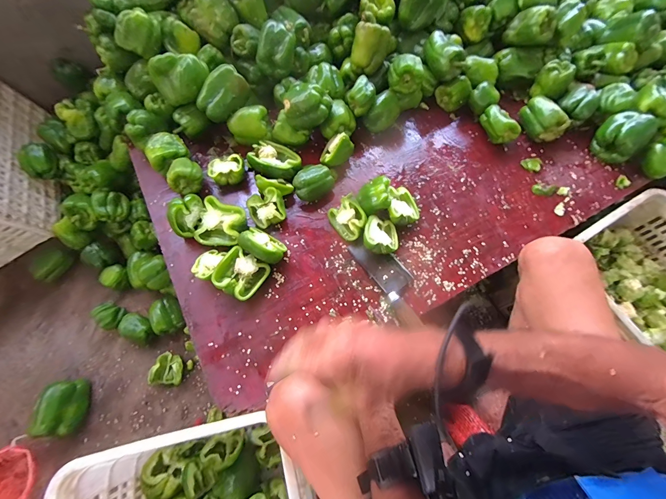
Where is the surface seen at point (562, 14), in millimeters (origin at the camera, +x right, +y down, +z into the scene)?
(542, -556, 709)

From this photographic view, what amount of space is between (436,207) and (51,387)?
1.049 meters

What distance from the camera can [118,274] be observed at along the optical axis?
33.57 inches

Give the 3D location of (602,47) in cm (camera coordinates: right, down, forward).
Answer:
(65.5, -49.1, 72.8)

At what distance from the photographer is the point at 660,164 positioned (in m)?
0.675

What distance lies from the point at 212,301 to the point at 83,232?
0.617 meters

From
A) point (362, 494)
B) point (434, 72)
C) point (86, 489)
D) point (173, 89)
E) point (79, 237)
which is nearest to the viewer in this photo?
point (362, 494)

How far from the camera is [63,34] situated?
2.959 feet

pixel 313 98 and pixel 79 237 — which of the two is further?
pixel 79 237

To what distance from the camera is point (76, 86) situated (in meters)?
0.982

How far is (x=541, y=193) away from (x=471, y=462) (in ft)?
1.892

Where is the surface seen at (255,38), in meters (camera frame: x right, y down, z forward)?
(-0.177, -0.482, 0.683)

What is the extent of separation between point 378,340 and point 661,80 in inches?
39.90

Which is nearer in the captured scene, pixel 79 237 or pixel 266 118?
pixel 266 118

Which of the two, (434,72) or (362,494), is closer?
(362,494)

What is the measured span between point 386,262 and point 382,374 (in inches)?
13.57

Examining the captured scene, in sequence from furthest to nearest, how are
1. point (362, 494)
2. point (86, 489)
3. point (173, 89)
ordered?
point (173, 89) > point (86, 489) > point (362, 494)

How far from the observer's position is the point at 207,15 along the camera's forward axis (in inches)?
26.37

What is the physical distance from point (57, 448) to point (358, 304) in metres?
0.985

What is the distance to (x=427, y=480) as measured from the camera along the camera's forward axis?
34.5cm

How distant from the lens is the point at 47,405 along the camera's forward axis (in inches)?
29.03

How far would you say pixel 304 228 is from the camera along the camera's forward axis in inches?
24.75

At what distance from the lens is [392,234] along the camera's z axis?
0.609m
